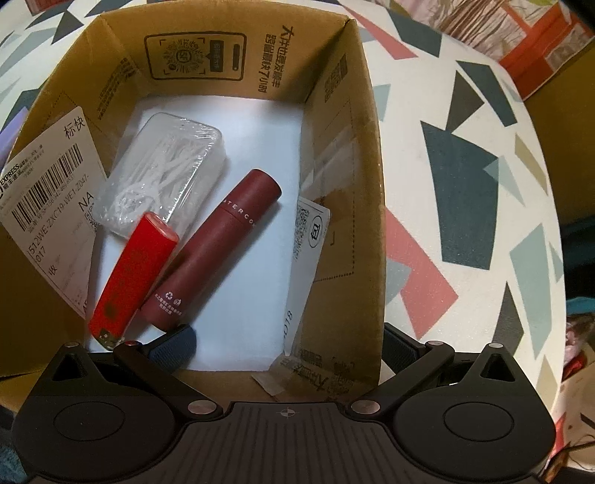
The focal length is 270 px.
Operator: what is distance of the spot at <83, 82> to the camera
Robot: About 10.1 cm.
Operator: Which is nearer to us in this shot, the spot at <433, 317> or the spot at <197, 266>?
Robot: The spot at <197, 266>.
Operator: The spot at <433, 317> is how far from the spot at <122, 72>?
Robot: About 30.0 cm.
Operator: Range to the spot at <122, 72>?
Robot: About 13.3 cm.
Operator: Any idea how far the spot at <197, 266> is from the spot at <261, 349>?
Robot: About 6.5 cm.
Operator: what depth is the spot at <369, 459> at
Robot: About 4.1 cm.
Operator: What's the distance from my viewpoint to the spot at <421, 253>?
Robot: About 21.1 cm.
